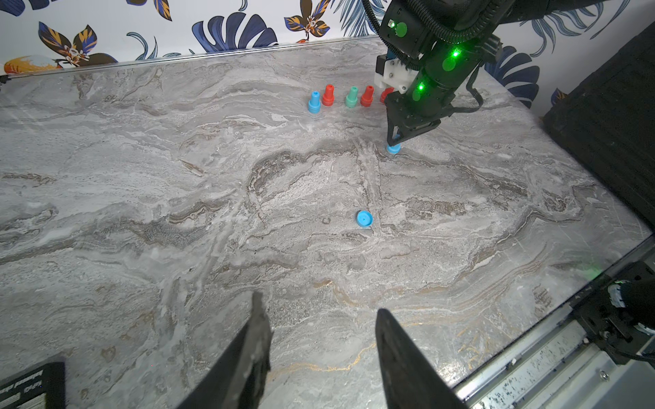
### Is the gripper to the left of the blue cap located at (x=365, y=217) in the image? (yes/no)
Yes

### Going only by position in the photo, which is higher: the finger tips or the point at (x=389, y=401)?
In the photo, the finger tips appear higher than the point at (x=389, y=401).

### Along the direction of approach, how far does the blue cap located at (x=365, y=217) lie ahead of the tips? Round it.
Measured along the approach axis, the fingertips are short of the blue cap located at (x=365, y=217) by 26cm.

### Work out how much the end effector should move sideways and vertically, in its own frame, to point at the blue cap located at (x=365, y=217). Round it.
The sideways and vertical offset from the gripper's axis to the blue cap located at (x=365, y=217) is 7cm to the right and 12cm down.

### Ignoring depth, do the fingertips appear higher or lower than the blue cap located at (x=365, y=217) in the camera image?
The fingertips are lower in the camera image.

